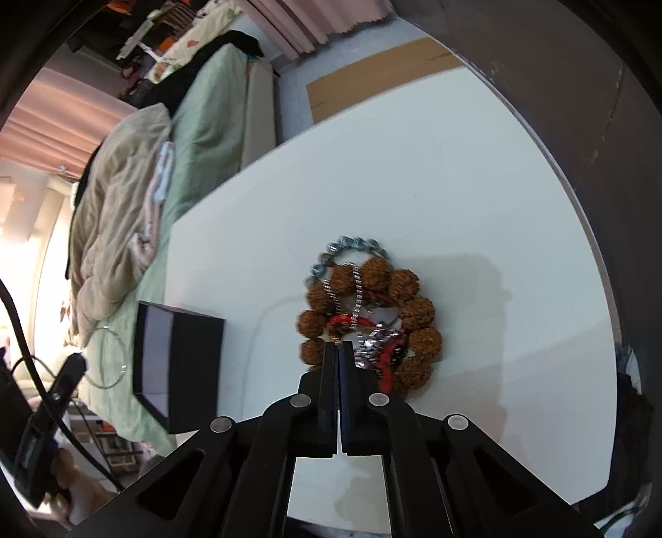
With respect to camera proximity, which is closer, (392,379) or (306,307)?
(392,379)

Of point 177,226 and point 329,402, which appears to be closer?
point 329,402

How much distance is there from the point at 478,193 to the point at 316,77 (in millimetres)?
1293

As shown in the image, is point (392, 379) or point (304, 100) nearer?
point (392, 379)

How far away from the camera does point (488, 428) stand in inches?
4.28

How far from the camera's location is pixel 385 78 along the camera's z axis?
754 millimetres

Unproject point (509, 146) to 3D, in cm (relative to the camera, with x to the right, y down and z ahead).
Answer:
(12.3, -9.7, 12.7)

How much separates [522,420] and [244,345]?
8.52 inches

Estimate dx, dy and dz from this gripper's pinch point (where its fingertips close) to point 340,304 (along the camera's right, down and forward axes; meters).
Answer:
(0.002, -0.025, 0.018)

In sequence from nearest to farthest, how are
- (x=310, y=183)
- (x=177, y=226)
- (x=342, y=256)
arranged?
1. (x=342, y=256)
2. (x=310, y=183)
3. (x=177, y=226)

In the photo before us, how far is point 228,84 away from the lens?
594mm

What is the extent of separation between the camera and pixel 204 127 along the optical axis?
1.552ft

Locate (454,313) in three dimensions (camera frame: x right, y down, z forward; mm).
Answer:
(69, 16, 135)

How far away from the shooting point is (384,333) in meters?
0.14

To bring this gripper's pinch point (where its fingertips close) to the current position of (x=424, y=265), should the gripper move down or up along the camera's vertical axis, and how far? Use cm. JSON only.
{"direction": "up", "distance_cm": 4.9}

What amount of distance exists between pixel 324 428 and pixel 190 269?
279 millimetres

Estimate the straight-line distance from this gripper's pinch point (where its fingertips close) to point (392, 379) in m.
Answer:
0.03

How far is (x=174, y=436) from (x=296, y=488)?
8.64 inches

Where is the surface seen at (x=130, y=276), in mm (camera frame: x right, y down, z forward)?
(-379, -16, 362)

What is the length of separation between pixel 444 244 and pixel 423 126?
0.337ft

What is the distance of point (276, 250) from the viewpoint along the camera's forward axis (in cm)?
21.2

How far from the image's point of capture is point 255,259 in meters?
0.22

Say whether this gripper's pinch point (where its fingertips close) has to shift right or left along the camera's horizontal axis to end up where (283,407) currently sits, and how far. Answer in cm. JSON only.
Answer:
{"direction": "left", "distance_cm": 1.8}

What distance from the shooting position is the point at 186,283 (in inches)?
10.91

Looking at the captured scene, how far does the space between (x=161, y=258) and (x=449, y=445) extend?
437mm

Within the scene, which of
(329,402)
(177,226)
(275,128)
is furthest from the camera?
(275,128)

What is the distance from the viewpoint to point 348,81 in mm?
845
